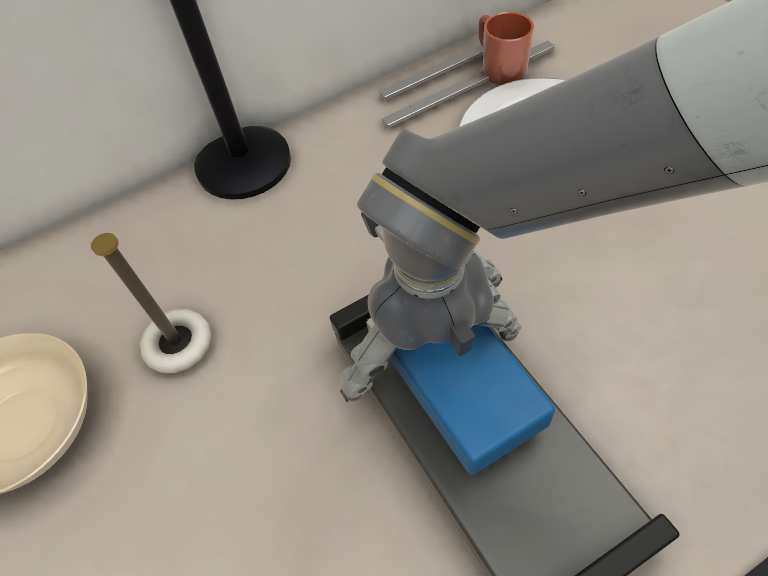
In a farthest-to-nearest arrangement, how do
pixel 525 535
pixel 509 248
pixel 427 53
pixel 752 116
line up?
pixel 427 53
pixel 509 248
pixel 525 535
pixel 752 116

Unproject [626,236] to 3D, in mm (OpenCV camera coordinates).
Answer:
(322, -68, 826)

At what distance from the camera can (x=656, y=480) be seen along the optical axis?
2.126 feet

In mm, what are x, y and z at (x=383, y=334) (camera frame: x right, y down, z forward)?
(0, 42, 559)

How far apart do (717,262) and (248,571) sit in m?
0.666

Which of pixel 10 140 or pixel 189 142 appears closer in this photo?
pixel 10 140

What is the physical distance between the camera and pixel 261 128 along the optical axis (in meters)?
0.973

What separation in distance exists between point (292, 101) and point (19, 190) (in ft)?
1.360

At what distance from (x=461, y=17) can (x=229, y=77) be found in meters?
0.415

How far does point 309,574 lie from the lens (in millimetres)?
625

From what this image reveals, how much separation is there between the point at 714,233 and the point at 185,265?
0.712m

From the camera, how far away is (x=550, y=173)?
1.013ft

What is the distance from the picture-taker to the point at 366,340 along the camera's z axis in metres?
0.602

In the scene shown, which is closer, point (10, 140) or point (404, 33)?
point (10, 140)

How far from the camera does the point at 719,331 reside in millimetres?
737

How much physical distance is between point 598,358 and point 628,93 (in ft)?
1.686

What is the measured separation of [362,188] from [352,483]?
432mm

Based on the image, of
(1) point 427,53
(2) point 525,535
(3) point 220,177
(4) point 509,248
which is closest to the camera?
(2) point 525,535

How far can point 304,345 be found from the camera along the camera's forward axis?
774mm

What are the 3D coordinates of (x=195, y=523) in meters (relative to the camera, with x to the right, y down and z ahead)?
(-0.201, 0.251, 0.663)

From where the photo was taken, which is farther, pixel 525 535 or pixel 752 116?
pixel 525 535

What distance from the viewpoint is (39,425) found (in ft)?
2.411

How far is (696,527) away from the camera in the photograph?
2.032 ft
